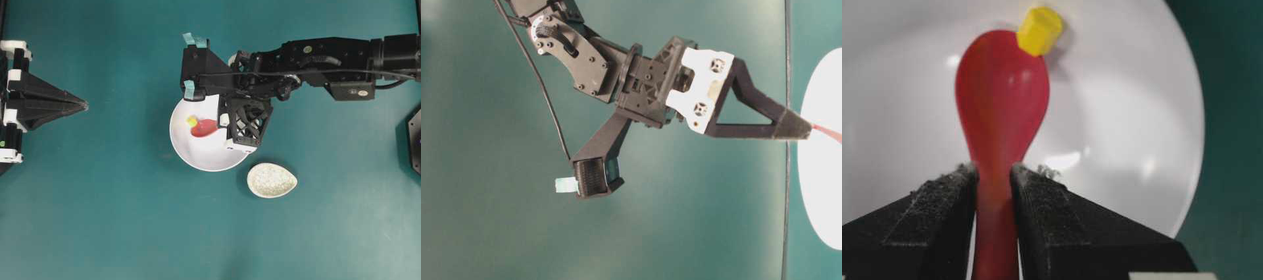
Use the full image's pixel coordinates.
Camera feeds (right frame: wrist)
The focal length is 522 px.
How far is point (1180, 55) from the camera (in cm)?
17.5
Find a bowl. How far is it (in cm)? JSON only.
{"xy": [853, 116], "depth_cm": 22.0}
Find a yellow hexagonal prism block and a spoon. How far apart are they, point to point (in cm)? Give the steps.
Yellow hexagonal prism block: pixel (1039, 30), depth ≈ 19.8 cm
Spoon: pixel (1002, 108), depth ≈ 18.6 cm
Offset across the image ≈ 3.3 cm
Depth offset = 19.8 - 18.6 = 1.2 cm
Total distance = √(offset across the image² + depth offset²) = √(3.3² + 1.2²) = 3.5 cm
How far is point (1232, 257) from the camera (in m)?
0.252
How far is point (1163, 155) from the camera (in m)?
0.198
